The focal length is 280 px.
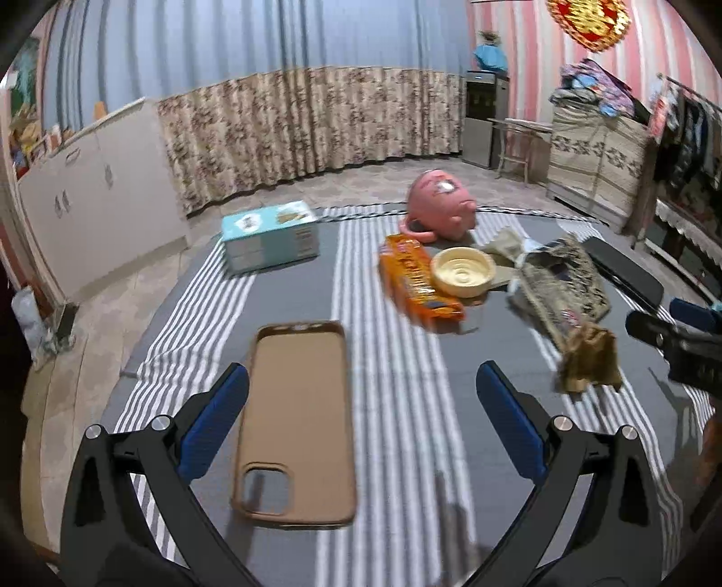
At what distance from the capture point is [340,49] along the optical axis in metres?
1.655

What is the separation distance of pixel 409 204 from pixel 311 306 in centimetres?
18.4

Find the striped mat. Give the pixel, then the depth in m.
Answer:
(397, 407), 0.172 m

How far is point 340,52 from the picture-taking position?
1675mm

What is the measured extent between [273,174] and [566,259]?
221.1 cm

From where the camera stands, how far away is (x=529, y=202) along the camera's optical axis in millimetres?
1703

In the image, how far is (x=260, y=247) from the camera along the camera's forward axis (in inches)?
11.43

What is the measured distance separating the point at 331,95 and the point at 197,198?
1.342 meters

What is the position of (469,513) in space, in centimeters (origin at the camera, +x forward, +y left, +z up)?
(10.9, -6.1, -12.7)

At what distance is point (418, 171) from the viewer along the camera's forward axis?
88.16 inches

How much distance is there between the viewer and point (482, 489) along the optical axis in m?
0.119

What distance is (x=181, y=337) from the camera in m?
0.222

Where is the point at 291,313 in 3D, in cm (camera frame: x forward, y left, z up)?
(24.7, 6.3, -2.4)

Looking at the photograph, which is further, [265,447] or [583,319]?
[583,319]

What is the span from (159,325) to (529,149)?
287.3cm

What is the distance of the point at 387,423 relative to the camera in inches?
6.41

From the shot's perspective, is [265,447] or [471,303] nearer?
[265,447]

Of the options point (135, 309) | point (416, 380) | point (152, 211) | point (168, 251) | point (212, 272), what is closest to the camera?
point (416, 380)
